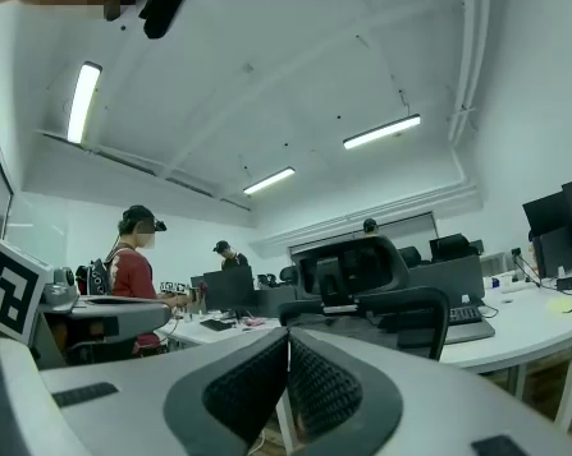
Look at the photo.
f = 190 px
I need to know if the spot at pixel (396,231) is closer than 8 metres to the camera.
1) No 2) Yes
2
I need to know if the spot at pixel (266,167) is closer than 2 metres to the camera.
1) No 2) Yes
1
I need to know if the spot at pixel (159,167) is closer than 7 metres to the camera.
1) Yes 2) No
1
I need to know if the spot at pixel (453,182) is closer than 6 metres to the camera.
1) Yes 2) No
1
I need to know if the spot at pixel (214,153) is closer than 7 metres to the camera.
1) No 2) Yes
2
